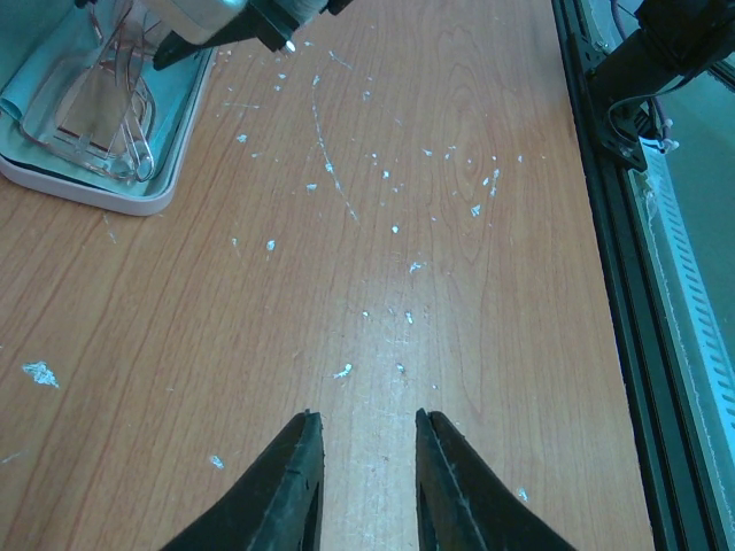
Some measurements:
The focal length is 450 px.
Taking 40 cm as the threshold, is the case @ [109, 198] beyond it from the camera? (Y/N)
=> N
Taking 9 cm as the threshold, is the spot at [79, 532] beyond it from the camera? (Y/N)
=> Y
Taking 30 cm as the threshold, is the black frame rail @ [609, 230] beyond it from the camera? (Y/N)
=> Y
